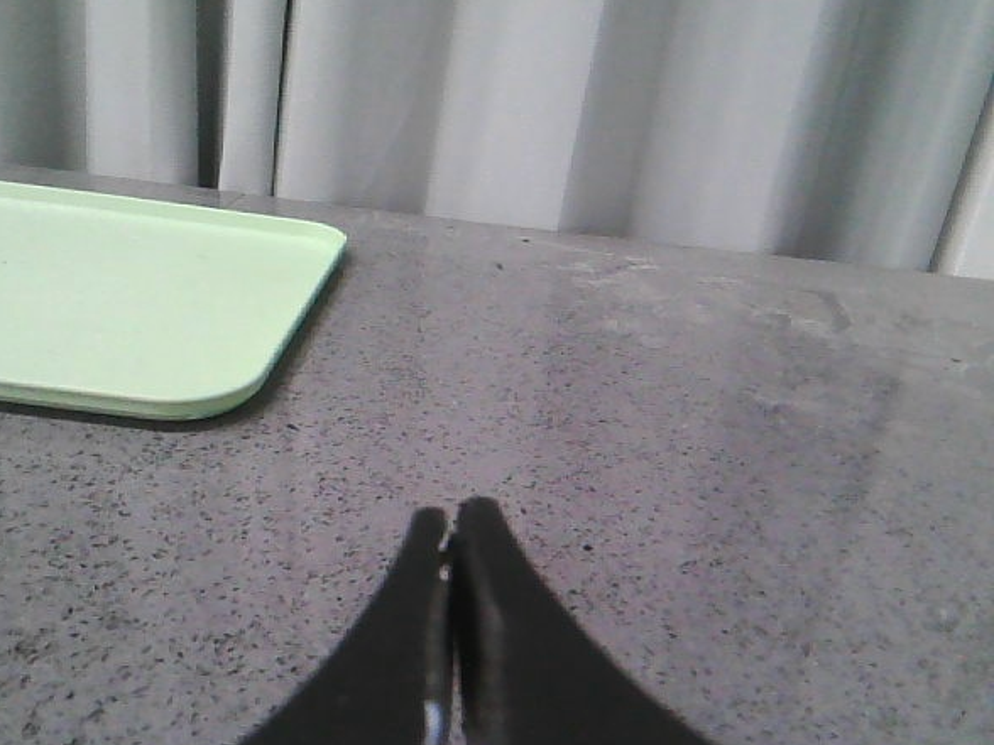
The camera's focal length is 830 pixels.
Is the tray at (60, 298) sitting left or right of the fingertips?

Left

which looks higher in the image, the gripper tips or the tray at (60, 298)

The tray at (60, 298)

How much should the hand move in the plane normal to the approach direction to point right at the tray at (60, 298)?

Left 19.9 cm / down 5.7 cm

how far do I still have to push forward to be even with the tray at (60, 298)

About 29.9 cm

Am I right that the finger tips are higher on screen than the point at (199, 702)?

Yes

